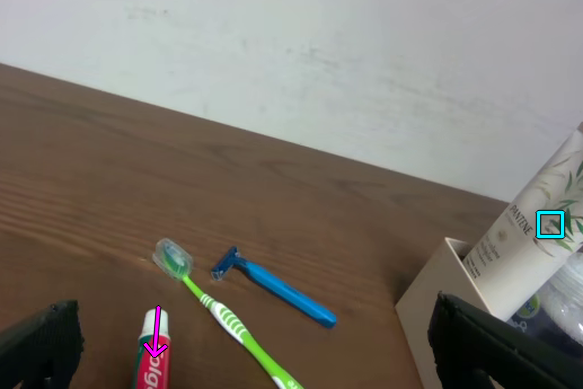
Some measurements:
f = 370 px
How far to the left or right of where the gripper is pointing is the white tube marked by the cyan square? right: 20.0 cm
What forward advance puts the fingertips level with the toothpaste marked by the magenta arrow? 8.9 cm
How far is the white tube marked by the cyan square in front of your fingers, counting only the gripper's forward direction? 13.4 cm
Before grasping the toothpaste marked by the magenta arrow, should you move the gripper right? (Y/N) N
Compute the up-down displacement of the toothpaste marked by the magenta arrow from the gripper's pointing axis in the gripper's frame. down: 12.5 cm
